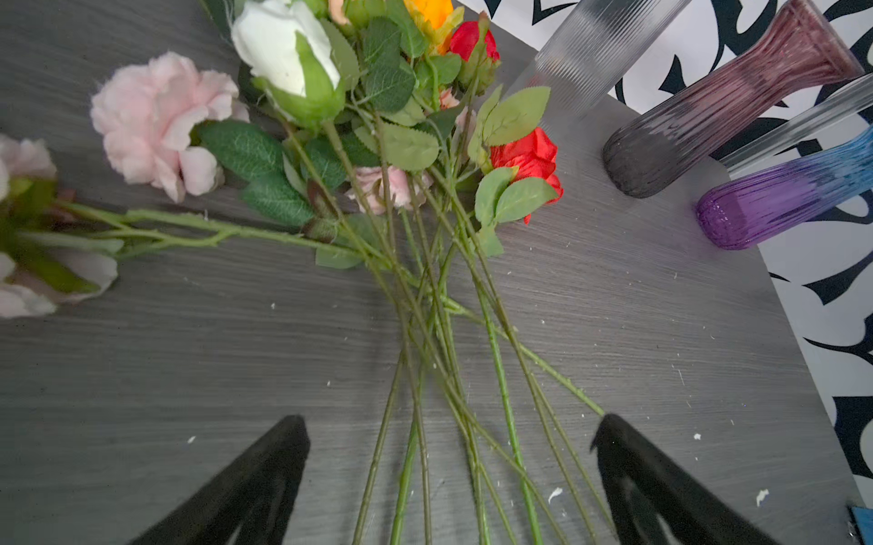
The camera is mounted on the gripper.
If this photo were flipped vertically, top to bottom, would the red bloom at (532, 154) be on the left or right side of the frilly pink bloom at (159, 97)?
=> right
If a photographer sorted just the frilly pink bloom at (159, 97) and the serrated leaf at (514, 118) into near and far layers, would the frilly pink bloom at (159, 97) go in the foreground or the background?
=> the foreground
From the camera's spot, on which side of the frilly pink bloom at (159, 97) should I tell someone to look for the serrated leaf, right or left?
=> right
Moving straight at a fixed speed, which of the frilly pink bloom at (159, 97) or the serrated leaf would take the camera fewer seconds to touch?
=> the frilly pink bloom
